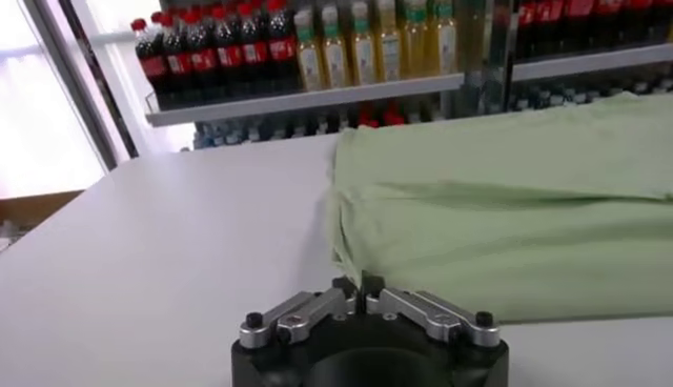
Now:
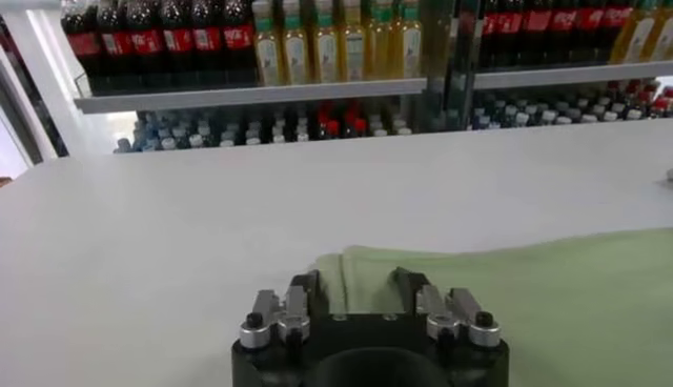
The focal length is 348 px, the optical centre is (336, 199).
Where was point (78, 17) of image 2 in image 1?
[148, 44]
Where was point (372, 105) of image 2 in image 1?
[412, 105]
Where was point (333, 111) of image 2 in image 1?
[373, 112]
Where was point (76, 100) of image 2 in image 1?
[147, 115]
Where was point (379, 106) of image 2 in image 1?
[418, 105]
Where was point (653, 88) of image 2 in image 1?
out of view
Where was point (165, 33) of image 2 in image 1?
[219, 50]
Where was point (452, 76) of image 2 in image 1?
[490, 69]
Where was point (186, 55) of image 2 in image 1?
[237, 68]
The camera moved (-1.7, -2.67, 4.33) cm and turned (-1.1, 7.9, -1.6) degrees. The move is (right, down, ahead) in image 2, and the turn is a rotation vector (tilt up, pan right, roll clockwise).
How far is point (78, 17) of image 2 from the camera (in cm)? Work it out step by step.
In image 1: (148, 44)
Lens distortion: small
With the camera's turn undone = (148, 44) rotated by (1.1, -7.9, 1.6) degrees = (83, 15)
Disparity in x = 83 - 78 = 5 px, too small to triangulate
Depth by eye ≈ 77.5 cm
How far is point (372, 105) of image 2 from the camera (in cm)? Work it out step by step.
In image 1: (412, 105)
Lens distortion: small
With the camera's turn undone = (412, 105) rotated by (1.1, -7.9, 1.6) degrees = (366, 101)
Disparity in x = 366 - 372 = -6 px, too small to triangulate
Depth by eye ≈ 112.9 cm
